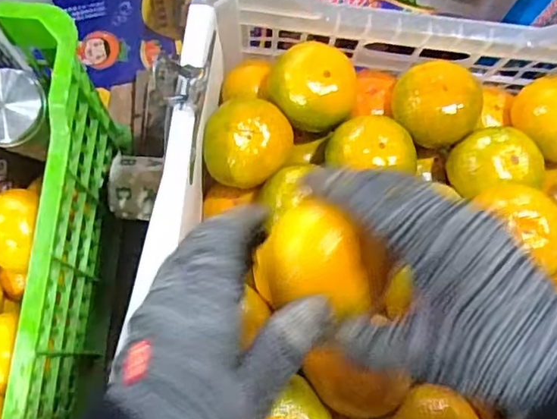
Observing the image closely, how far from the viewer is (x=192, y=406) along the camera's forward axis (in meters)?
0.24

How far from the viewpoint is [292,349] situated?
266 mm

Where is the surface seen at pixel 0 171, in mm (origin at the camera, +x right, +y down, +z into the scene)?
(-258, -35, 520)

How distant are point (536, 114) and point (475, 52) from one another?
6.9 centimetres

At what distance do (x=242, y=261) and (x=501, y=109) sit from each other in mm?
316

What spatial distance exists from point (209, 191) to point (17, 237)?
0.528 ft

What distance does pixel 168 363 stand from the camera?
25.3 cm

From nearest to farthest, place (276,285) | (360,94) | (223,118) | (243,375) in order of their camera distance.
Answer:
1. (243,375)
2. (276,285)
3. (223,118)
4. (360,94)

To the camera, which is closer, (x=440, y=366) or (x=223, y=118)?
(x=440, y=366)

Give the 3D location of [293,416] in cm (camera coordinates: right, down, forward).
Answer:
(1.0, 13.5, 38.0)

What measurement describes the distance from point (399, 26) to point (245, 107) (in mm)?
132

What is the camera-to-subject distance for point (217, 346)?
255mm

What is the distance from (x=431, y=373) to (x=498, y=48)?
28.7 centimetres

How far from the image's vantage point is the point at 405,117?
459mm

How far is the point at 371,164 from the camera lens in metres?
0.44

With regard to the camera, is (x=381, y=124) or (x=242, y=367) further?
(x=381, y=124)

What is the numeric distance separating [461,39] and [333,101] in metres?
0.11

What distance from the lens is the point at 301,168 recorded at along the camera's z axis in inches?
18.78

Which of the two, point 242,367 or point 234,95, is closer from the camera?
point 242,367

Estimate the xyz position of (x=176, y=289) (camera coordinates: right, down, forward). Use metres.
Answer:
(-0.049, 0.038, 0.273)

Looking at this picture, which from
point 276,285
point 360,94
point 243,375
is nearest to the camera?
point 243,375

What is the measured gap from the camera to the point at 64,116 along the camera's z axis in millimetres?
445

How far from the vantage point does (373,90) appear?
19.06 inches
